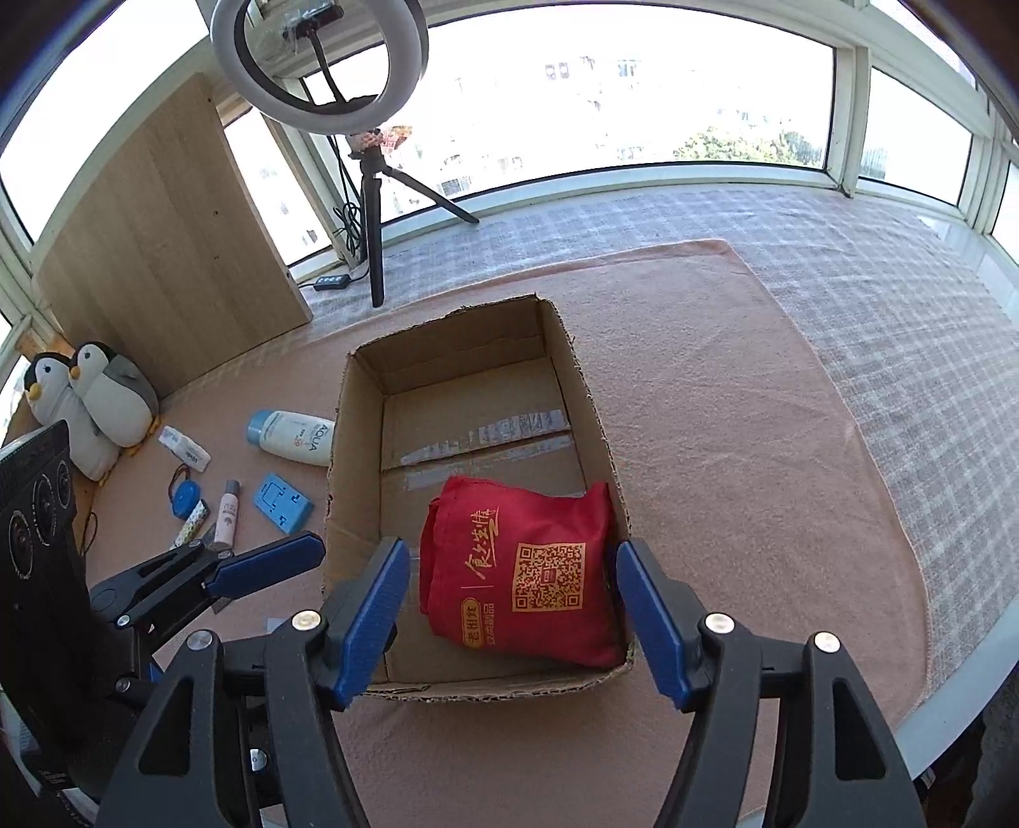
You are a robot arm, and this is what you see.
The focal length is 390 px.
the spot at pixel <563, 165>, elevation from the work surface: 3.9 centimeters
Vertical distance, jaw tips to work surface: 12.3 centimeters
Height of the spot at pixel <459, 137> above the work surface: 12.0 centimeters
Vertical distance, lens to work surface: 25.0 centimeters
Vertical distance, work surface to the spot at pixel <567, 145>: 7.1 centimeters
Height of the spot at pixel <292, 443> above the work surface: 2.5 centimeters
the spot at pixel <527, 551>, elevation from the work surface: 5.6 centimeters
